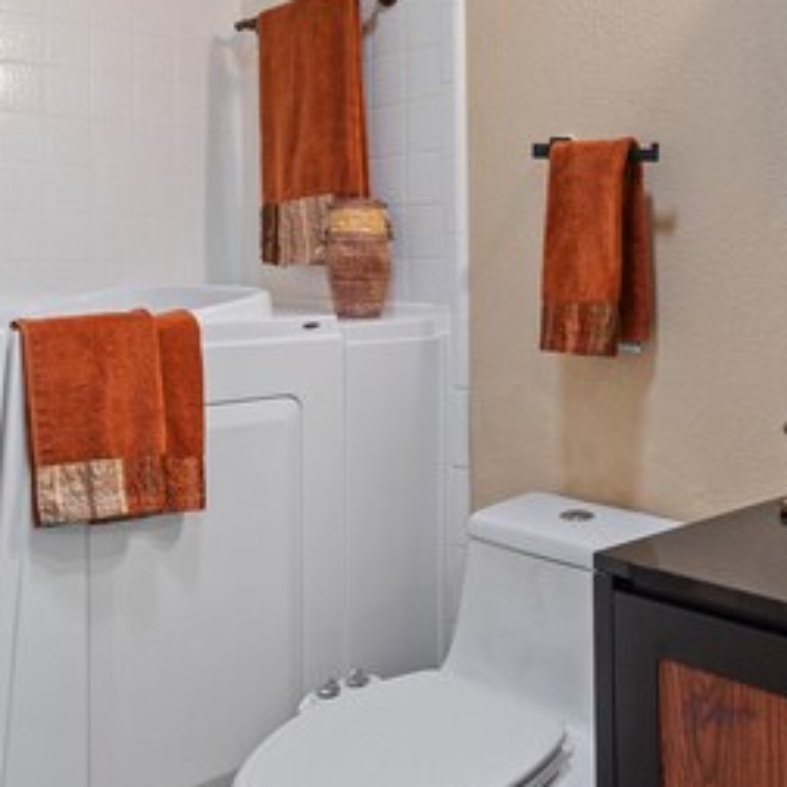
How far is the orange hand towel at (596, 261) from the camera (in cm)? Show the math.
Edge pixels: (597, 138), (596, 357)
Physical size ≈ 38.1 cm
Size in pixels = √((597 - 596)² + (357 - 138)²) = 219 px
Focal length ≈ 1050 px
Distance from the camera = focal length × physical size / size in pixels = 1050 × 38.1 / 219 = 182.7 cm
